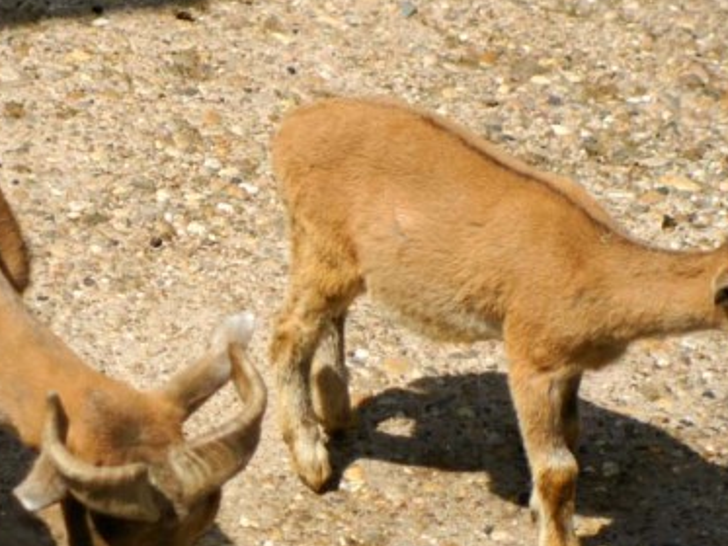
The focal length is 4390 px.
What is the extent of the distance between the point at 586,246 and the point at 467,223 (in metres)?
0.45

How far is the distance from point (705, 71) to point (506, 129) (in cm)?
144

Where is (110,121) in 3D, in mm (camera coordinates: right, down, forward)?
(-1090, -651, 18842)

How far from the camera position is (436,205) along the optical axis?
14536 millimetres

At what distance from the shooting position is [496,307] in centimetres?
1443

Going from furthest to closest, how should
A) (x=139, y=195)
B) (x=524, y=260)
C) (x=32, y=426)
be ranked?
(x=139, y=195) → (x=524, y=260) → (x=32, y=426)

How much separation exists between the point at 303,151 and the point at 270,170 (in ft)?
11.8

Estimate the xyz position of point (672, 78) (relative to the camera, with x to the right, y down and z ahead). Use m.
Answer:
(1.41, -0.89, 20.16)

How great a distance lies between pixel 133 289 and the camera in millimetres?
16838

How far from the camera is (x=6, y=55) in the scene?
19.6 m

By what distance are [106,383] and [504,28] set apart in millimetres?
9686

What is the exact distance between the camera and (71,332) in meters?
16.3

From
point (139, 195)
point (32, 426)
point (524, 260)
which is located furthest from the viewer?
point (139, 195)

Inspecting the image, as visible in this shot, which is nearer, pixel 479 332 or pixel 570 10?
pixel 479 332

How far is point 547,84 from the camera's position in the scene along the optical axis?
19.9m

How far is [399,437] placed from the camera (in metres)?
15.9

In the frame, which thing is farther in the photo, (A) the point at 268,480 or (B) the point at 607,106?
(B) the point at 607,106

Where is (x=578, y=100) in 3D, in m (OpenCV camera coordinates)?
(0.96, -0.77, 19.76)

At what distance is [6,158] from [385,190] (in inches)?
153

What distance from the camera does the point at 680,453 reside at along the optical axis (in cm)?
1581

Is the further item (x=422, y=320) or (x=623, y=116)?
(x=623, y=116)

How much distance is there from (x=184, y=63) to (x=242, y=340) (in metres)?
8.44

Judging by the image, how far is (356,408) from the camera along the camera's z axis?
1620cm
